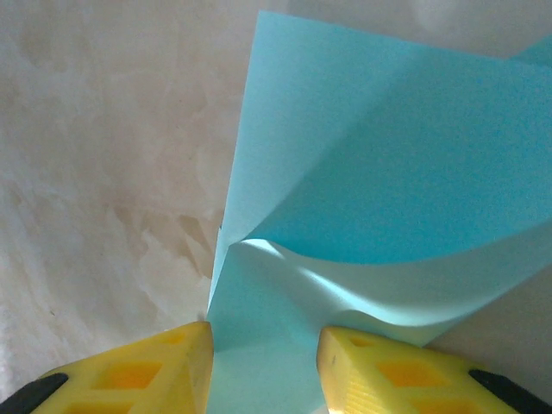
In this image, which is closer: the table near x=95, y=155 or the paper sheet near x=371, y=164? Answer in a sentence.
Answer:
That would be the paper sheet.
